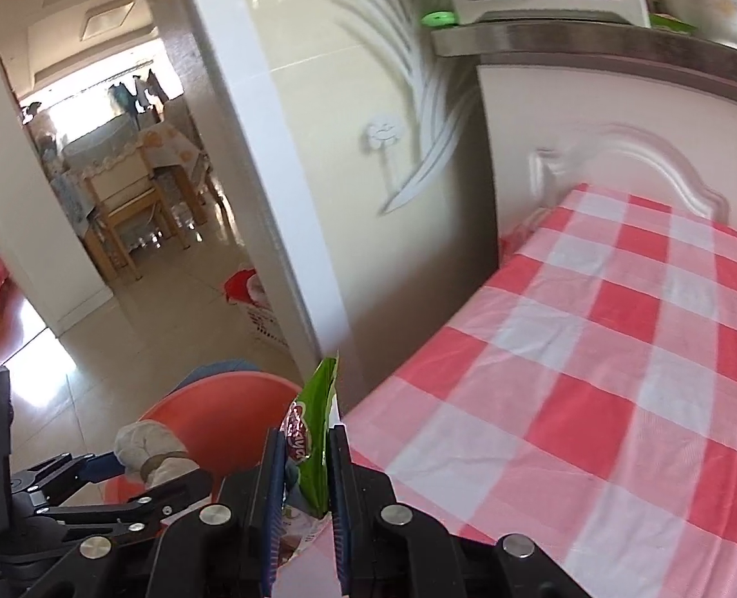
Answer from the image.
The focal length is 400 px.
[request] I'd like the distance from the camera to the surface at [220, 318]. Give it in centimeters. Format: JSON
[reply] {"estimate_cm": 148.6}
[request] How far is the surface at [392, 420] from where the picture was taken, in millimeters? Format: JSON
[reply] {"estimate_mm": 230}
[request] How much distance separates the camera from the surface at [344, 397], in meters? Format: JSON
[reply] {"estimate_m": 0.549}
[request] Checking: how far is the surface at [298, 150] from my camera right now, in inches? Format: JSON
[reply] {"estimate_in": 16.1}
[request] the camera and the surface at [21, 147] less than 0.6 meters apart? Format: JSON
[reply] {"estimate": false}
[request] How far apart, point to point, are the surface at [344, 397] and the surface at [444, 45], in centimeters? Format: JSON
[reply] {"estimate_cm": 50.7}
